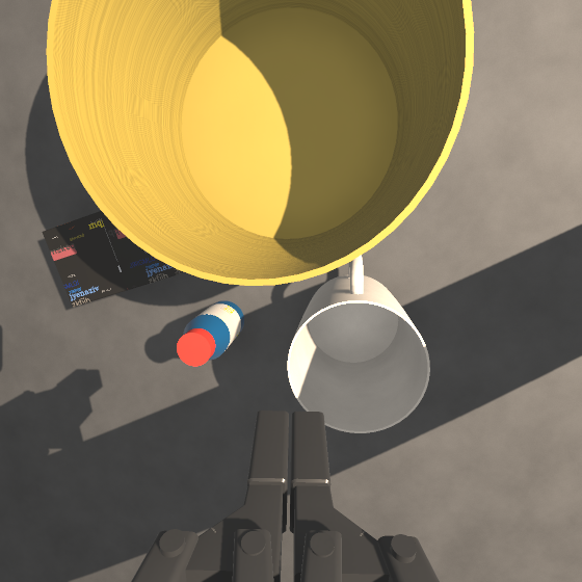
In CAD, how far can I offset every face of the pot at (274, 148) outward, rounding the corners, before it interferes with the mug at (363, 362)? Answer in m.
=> approx. 0.009 meters
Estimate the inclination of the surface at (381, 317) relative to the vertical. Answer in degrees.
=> approx. 90°
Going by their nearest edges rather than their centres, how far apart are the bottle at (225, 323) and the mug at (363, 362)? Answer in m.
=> approx. 0.065 meters
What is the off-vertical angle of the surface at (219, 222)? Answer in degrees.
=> approx. 8°
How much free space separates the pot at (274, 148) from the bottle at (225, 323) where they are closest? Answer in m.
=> approx. 0.065 meters
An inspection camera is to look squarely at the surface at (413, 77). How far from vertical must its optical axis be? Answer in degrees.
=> approx. 84°
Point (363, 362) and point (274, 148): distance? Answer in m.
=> approx. 0.232 meters
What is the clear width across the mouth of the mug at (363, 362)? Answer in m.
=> approx. 0.097 meters
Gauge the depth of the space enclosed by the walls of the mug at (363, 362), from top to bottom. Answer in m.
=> approx. 0.129 meters
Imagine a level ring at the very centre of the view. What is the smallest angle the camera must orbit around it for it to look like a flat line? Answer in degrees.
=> approx. 77°
